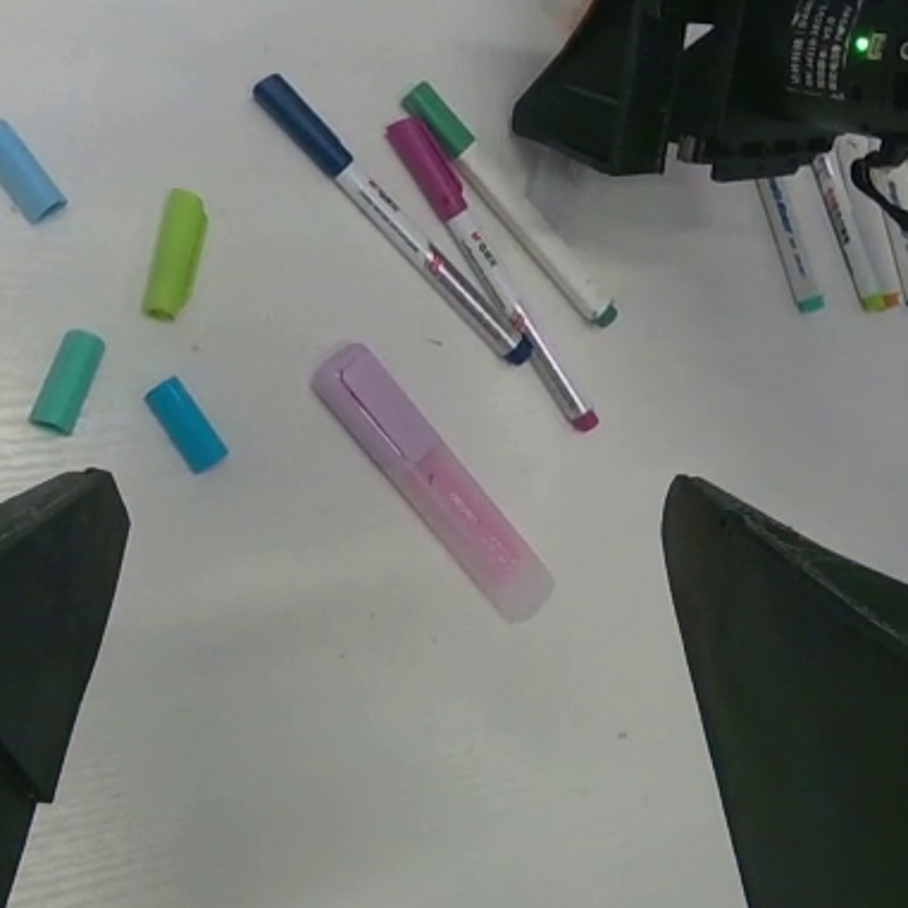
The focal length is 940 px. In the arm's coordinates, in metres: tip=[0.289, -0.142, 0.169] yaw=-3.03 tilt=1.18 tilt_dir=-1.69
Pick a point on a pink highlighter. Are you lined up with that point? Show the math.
Pink highlighter: at (356, 389)
Where the gripper would land, going straight down: (151, 542)
Gap right in the picture: about 0.060 m
Gap up in the picture: about 0.052 m
Picture right, in the arm's axes = (cos(yaw), sin(yaw)) = (cos(-3.03), sin(-3.03)) = (-0.994, -0.111)
Picture up, in the arm's axes = (-sin(yaw), cos(yaw)) = (0.111, -0.994)
Move = gap right * picture right + gap up * picture up = 0.060 * (-0.994, -0.111) + 0.052 * (0.111, -0.994) = (-0.054, -0.058) m
Goal = tip + move = (0.289, -0.142) + (-0.054, -0.058) = (0.235, -0.200) m
Distance to move = sqrt((-0.054)^2 + (-0.058)^2) = 0.079 m
Lined up (within 0.02 m)? 0.079 >= 0.02, so no
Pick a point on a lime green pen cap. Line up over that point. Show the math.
Lime green pen cap: at (182, 229)
Where the gripper would land, going straight down: (151, 542)
Gap right in the picture: about 0.000 m
Gap up in the picture: about 0.099 m
Picture right, in the arm's axes = (cos(yaw), sin(yaw)) = (cos(-3.03), sin(-3.03)) = (-0.994, -0.111)
Picture up, in the arm's axes = (-sin(yaw), cos(yaw)) = (0.111, -0.994)
Move = gap right * picture right + gap up * picture up = 0.000 * (-0.994, -0.111) + 0.099 * (0.111, -0.994) = (0.011, -0.098) m
Goal = tip + move = (0.289, -0.142) + (0.011, -0.098) = (0.300, -0.240) m
Distance to move = sqrt(0.011^2 + (-0.098)^2) = 0.099 m
Lined up before the move (within 0.02 m)? 0.099 >= 0.02, so no
